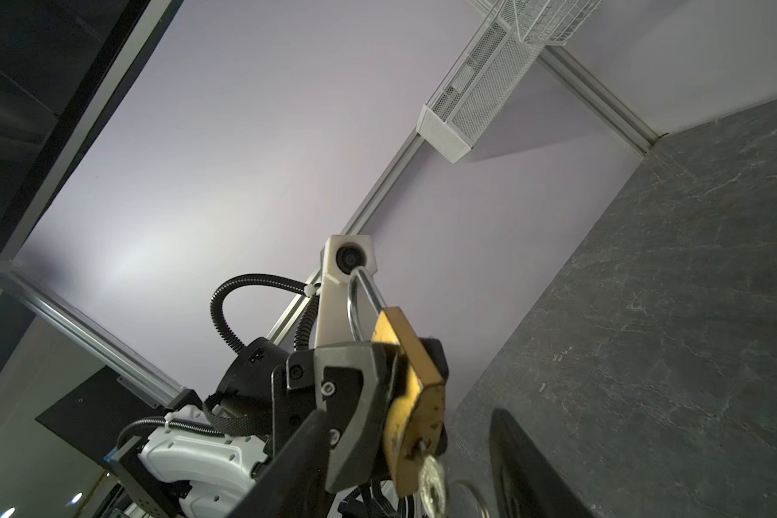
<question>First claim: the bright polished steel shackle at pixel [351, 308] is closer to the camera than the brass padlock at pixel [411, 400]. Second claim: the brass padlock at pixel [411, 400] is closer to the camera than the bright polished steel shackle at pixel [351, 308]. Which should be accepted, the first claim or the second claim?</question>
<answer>The second claim.</answer>
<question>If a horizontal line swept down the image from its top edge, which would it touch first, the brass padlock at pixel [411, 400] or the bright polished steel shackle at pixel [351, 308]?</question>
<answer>The bright polished steel shackle.</answer>
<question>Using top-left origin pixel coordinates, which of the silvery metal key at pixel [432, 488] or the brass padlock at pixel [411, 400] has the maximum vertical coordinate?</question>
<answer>The silvery metal key.</answer>
